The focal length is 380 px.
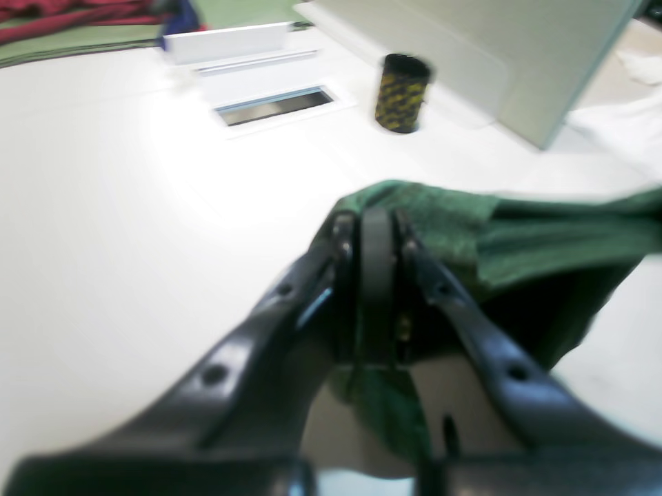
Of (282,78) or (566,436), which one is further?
(282,78)

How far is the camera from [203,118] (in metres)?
0.538

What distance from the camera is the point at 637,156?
61.2cm

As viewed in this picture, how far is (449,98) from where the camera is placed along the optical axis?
626mm

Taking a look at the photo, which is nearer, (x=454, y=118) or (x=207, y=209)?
(x=207, y=209)

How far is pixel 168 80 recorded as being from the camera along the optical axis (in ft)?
1.945

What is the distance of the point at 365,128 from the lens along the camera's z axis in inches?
21.87

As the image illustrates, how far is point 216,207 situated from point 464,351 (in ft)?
1.336

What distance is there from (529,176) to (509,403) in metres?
0.555

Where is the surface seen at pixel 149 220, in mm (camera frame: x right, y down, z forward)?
(-192, -29, 421)

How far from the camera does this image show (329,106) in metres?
0.580

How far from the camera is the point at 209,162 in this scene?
48.4cm

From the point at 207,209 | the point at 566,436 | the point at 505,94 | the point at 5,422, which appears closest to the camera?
the point at 566,436

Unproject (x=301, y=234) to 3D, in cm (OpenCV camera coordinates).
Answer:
(-3.1, -1.5, 42.2)

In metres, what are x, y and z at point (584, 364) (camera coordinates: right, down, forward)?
(0.252, 0.116, 0.346)

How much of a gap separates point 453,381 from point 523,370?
15 mm

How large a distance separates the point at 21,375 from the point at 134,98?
396 millimetres

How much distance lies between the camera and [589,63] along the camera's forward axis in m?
0.478

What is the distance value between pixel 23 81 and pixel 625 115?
1036 millimetres

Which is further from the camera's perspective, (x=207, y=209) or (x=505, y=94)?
(x=505, y=94)

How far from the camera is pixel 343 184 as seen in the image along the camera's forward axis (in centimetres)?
47.9

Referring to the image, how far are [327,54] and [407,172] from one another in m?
0.323

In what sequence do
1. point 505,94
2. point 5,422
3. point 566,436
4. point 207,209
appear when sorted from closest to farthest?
point 566,436, point 5,422, point 207,209, point 505,94
